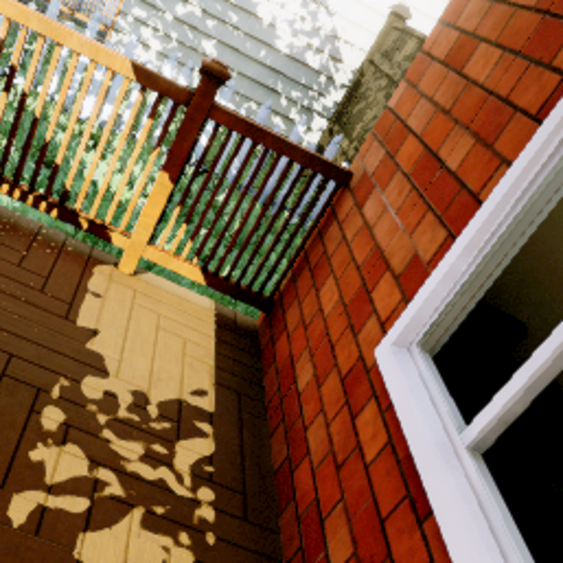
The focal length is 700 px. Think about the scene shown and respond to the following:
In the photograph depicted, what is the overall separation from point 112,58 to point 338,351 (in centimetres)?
168

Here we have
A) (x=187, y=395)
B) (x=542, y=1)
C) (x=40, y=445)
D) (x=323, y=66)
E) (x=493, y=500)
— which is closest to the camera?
(x=493, y=500)

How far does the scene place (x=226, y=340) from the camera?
3.62 metres

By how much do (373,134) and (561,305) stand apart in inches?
54.8

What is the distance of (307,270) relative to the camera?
361 cm

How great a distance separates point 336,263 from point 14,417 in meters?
1.61

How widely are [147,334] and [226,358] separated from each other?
1.41 feet

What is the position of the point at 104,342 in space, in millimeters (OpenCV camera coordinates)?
(-780, 273, 2987)

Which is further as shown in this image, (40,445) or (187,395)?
(187,395)

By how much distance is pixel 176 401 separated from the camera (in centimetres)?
288

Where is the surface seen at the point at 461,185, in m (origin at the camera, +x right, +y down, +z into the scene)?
(0.56, -0.28, 2.54)

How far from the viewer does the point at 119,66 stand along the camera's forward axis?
3.32 metres

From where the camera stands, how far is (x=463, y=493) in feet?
5.59

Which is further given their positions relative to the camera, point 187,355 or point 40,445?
point 187,355

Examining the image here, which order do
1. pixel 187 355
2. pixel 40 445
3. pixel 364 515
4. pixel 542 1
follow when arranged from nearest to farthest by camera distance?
pixel 364 515 → pixel 40 445 → pixel 542 1 → pixel 187 355

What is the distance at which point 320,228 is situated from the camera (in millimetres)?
3719

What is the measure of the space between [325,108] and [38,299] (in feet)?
30.3

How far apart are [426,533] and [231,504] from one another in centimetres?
91

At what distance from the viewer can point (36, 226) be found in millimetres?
3627

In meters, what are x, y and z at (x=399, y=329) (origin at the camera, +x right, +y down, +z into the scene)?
(0.36, 0.18, 2.36)

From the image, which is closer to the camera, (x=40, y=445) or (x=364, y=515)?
(x=364, y=515)

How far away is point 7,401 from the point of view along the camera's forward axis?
7.59 ft

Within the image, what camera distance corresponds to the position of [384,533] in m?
1.92
